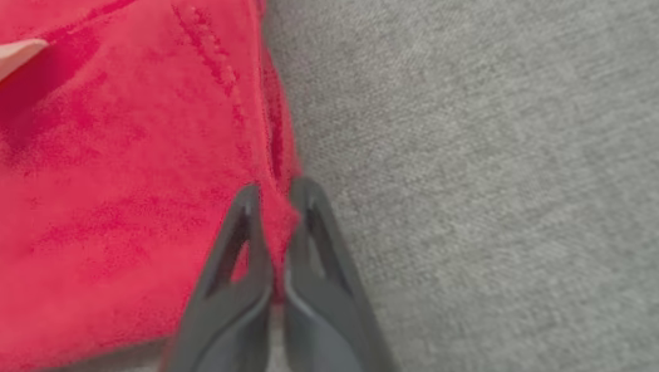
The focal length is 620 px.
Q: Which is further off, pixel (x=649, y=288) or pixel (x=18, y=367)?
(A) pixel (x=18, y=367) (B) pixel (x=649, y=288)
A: (A)
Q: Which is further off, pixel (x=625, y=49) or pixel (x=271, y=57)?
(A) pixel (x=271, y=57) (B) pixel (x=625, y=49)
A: (A)
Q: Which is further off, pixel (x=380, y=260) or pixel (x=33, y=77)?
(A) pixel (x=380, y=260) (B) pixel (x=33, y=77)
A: (B)
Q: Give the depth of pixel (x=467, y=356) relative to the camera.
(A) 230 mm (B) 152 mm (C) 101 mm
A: (C)
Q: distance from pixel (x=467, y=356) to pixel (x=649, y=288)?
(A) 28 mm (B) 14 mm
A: (A)
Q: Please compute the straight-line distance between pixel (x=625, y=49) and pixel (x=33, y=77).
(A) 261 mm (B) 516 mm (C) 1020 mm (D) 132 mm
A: (D)
